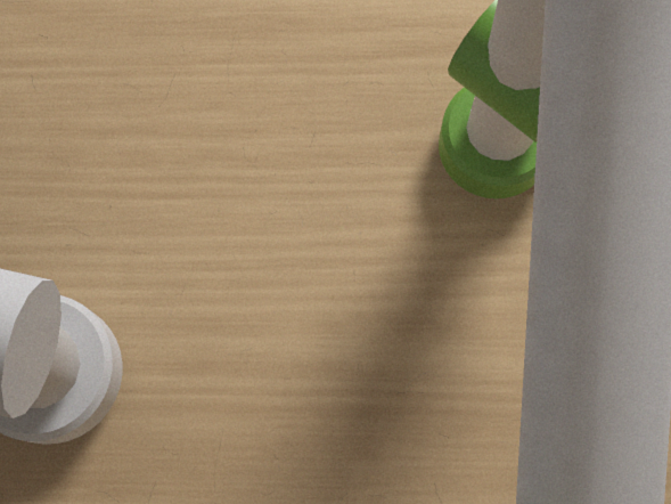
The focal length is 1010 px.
Prompt: Pixel (611,486) closer than pixel (518,261)? True or false?
Response: true

Prompt: Pixel (653,25) closer than pixel (106,3)? True or false?
Response: true

Prompt: What's the camera depth reading for pixel (476,103)? Answer in cm. Roughly is fine.
Response: 59 centimeters or so.

Prompt: How far does pixel (92,323) lie from the point of view of this shot? Answer in cm. Roughly is fine.
Response: Somewhere near 61 centimeters.

Prompt: What is the Euclidean distance between pixel (653,25) and pixel (92,323)? Answer in cm. Roughly is fine.
Response: They're about 42 centimeters apart.

